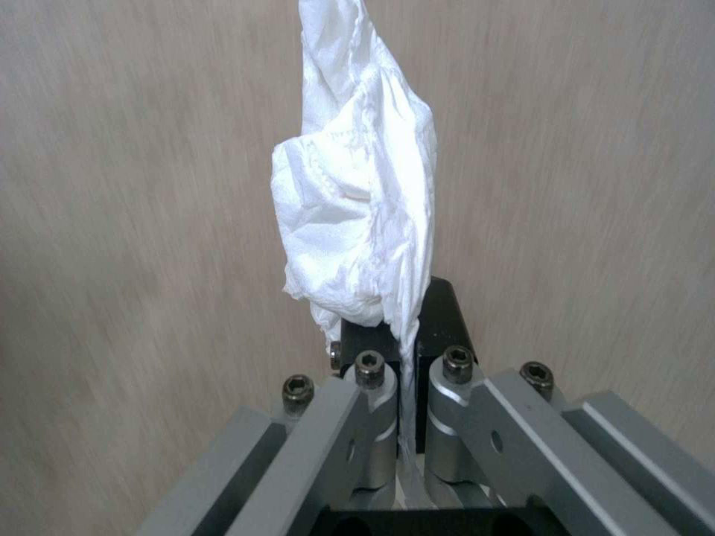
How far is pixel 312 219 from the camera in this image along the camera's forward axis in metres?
0.130

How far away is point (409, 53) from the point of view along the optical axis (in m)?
0.296

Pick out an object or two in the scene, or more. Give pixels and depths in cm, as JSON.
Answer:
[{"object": "crumpled white tissue", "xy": [362, 216], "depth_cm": 12.6}]

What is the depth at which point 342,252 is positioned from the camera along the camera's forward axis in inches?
5.01
